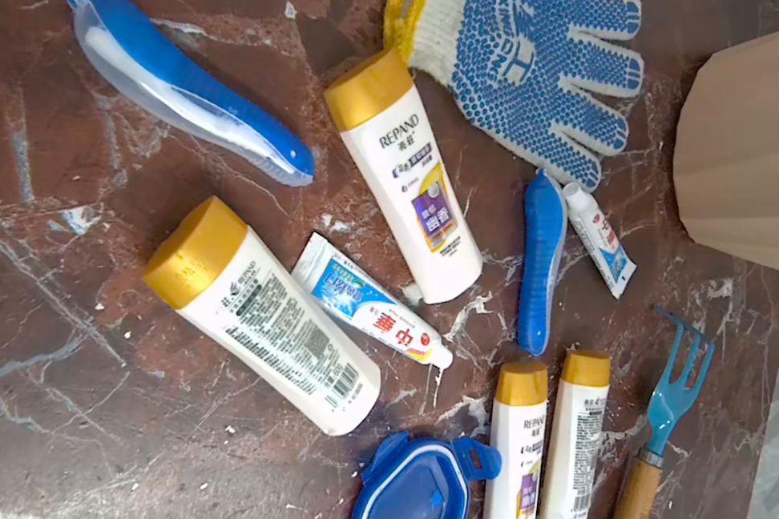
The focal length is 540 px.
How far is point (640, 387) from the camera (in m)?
0.45
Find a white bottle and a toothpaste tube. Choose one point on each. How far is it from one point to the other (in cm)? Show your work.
White bottle: at (376, 102), depth ≈ 24.1 cm
Toothpaste tube: at (328, 273), depth ≈ 25.9 cm
Gap in the image plane ≈ 7.5 cm
Depth gap = 25.9 - 24.1 = 1.8 cm
Distance = sqrt(gap in the image plane^2 + depth gap^2) = sqrt(7.5^2 + 1.8^2) = 7.7 cm
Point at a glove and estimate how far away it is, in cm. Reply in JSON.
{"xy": [504, 26], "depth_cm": 29.6}
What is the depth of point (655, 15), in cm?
38.9
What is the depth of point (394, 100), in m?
0.24
